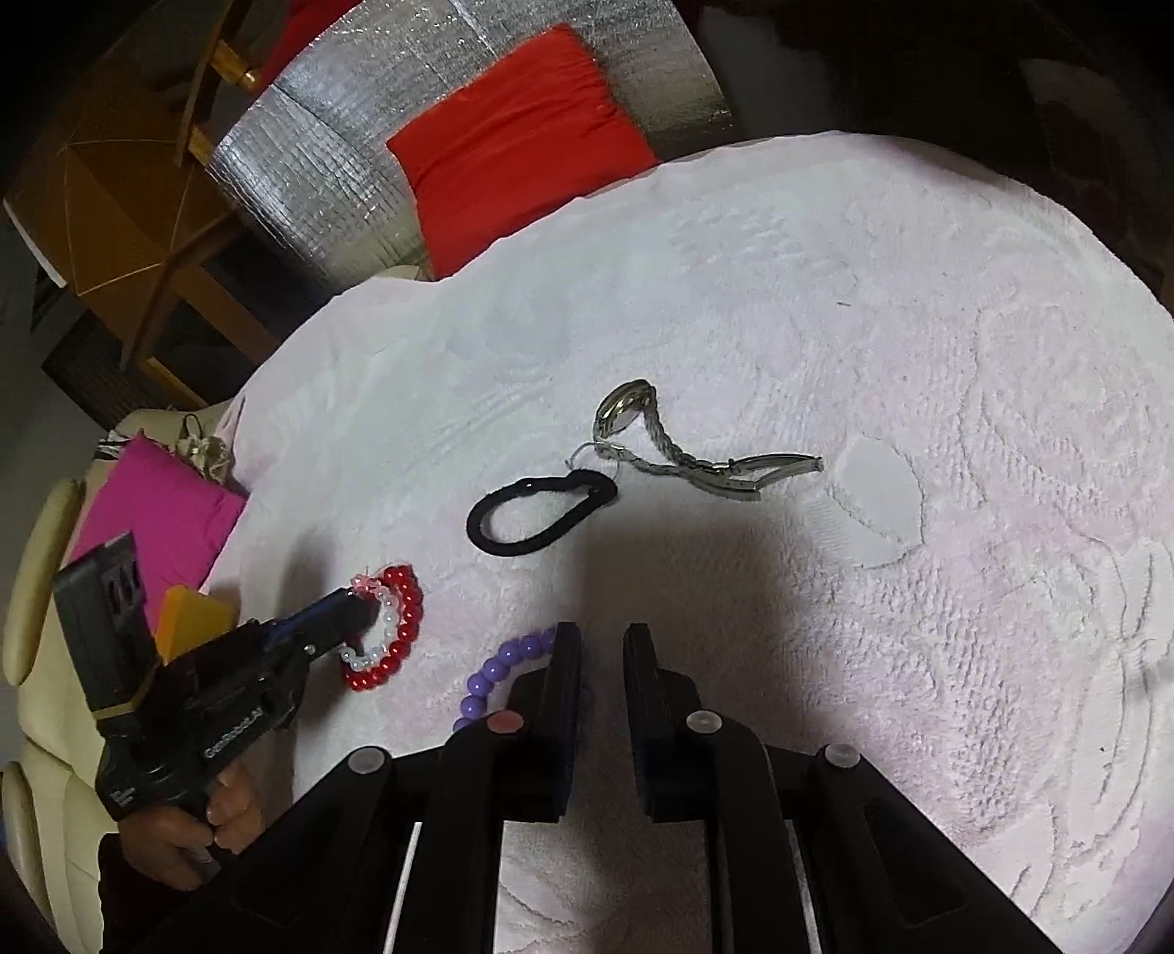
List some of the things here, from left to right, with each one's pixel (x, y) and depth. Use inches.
red bead bracelet: [397, 588], 7.9 in
purple bead bracelet: [496, 669], 6.1 in
black hair tie: [602, 490], 6.8 in
metal wristwatch: [743, 478], 6.1 in

